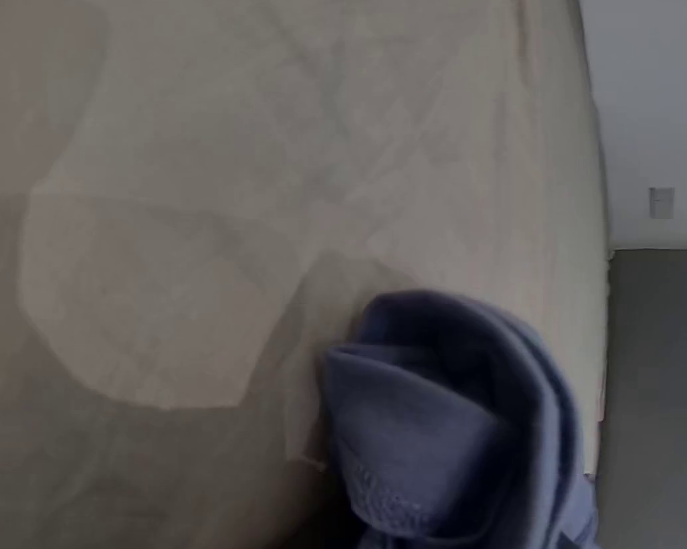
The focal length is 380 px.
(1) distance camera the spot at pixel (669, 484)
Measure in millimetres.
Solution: About 738 millimetres.
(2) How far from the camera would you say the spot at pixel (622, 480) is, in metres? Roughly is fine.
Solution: About 0.84 metres.
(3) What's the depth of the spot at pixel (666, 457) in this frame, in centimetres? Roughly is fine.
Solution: About 79 centimetres.
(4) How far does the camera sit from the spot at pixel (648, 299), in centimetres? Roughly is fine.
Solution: About 116 centimetres.
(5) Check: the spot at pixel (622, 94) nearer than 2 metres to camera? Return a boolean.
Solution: True
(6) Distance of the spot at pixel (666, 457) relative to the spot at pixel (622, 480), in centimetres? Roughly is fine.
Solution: About 17 centimetres.
